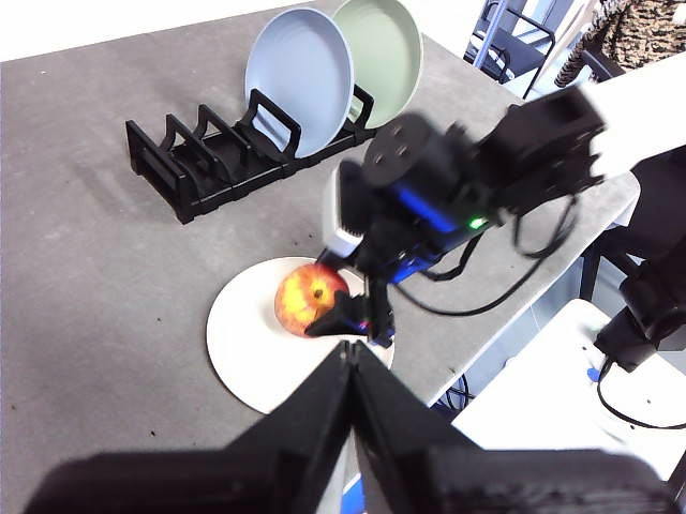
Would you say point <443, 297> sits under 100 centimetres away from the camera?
yes

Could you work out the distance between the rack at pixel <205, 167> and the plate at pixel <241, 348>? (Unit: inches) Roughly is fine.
~10 inches

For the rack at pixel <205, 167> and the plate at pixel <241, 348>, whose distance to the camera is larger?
The rack is farther.

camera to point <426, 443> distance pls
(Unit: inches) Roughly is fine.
I'd say 3 inches.

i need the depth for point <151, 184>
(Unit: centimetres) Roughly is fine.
63 centimetres, roughly.

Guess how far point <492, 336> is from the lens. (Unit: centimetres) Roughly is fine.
Approximately 60 centimetres.

